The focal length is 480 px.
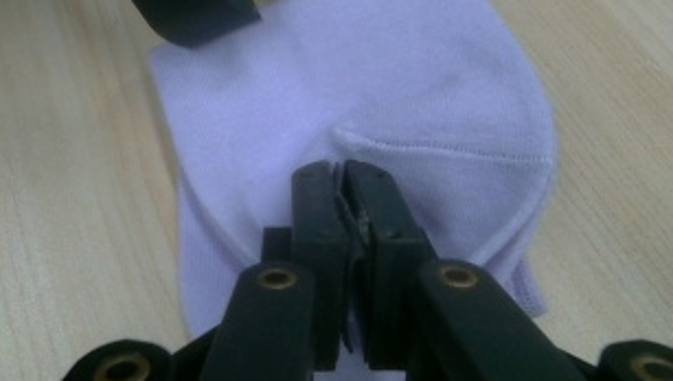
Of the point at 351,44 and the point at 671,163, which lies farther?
the point at 671,163

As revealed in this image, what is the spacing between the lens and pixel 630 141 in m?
0.132

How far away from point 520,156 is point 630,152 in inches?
2.04

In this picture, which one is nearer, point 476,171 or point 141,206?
point 476,171

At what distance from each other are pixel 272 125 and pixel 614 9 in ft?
0.367

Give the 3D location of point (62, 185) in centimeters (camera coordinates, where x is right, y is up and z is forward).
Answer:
(-7.3, 0.1, 12.0)

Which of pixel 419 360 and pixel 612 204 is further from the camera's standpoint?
pixel 612 204

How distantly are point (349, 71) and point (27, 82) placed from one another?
0.313 ft

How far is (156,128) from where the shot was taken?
12.7 cm

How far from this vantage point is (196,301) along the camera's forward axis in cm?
10.4

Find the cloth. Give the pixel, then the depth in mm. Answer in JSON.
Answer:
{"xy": [378, 93], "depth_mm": 104}

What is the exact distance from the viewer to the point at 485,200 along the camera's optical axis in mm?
97

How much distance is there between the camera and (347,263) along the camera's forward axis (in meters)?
0.072

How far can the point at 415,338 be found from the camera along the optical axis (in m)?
0.067

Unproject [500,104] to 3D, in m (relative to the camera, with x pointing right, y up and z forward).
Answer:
(0.034, 0.018, 0.101)

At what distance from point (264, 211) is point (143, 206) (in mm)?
42

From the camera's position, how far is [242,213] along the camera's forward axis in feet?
0.316

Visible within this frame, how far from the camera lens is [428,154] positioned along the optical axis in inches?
3.85
